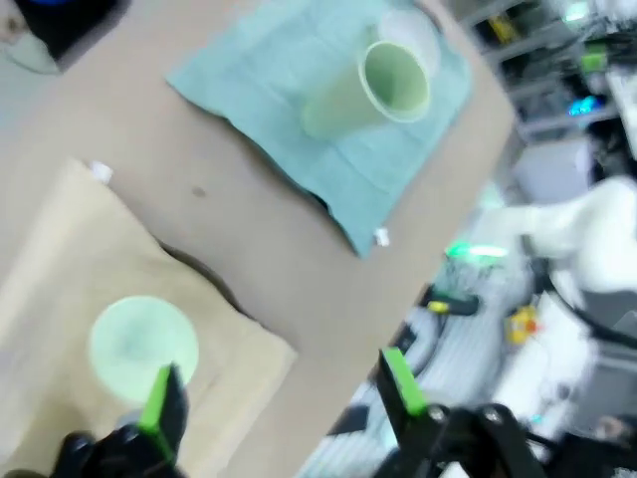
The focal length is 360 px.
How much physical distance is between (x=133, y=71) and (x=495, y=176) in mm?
2138

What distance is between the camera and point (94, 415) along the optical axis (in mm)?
345

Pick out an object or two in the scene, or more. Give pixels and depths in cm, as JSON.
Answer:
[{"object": "mint-green bowl", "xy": [142, 345], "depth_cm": 37.2}]

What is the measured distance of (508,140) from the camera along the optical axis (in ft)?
6.79

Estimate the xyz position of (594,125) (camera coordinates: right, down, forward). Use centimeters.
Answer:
(200.1, -85.4, 187.2)

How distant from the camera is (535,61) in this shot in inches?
68.54

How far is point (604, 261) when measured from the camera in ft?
1.58

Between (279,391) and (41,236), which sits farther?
(279,391)

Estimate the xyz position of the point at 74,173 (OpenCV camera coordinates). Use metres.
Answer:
(-0.267, -0.083, 0.341)

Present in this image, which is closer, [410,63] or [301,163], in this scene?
[410,63]

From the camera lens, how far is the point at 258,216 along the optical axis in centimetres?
44.2

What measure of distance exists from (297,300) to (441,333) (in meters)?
0.47

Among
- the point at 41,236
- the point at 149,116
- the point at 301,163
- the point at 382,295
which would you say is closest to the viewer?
the point at 41,236

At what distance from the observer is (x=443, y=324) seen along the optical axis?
2.575 feet

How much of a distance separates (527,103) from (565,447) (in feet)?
7.39

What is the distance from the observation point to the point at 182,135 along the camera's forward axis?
1.298 feet

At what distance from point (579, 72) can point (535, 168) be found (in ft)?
2.28

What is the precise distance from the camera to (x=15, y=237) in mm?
311
